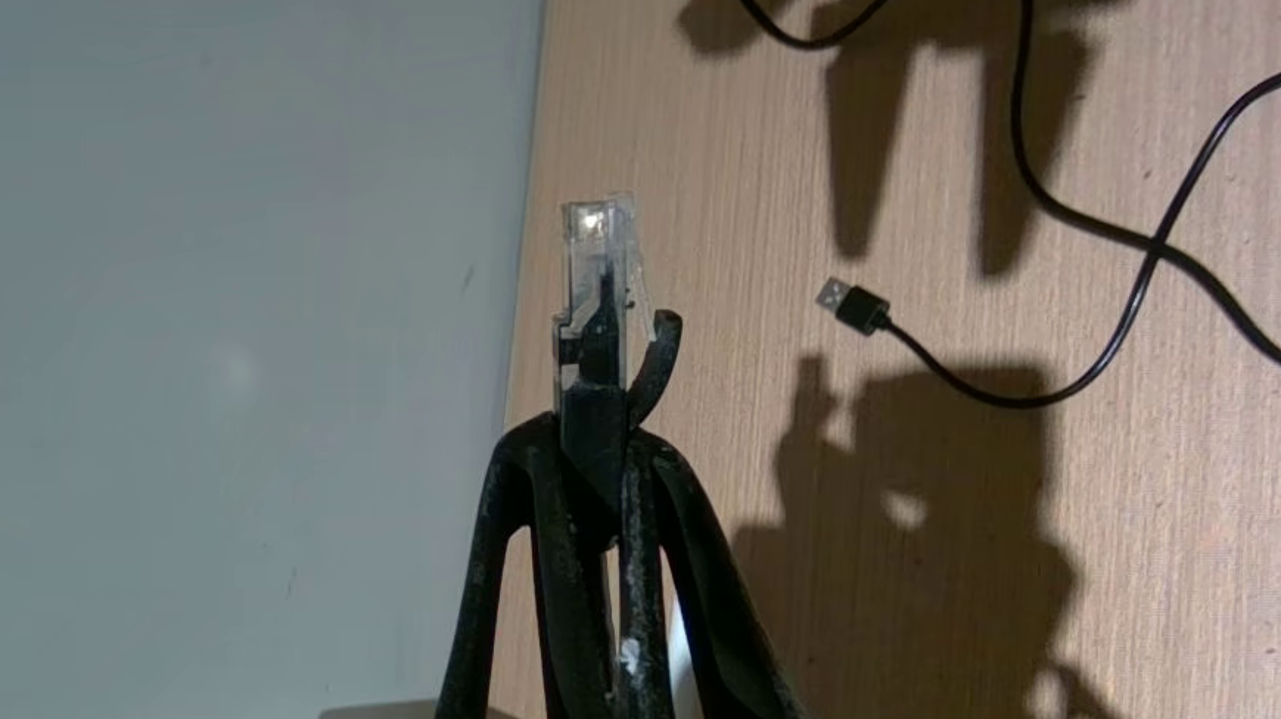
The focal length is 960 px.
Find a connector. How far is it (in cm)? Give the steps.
Pixel: (860, 310)
Endpoints: (820, 290), (883, 322)
Size in pixels = √((883 − 820)² + (322 − 290)²) = 71 px
True size ≈ 2.8 cm
Distance = focal length × true size / size in pixels = 960 × 2.8 / 71 = 37.9 cm
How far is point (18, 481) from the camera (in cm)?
35.6
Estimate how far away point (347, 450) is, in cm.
44.7
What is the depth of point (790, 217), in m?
0.387
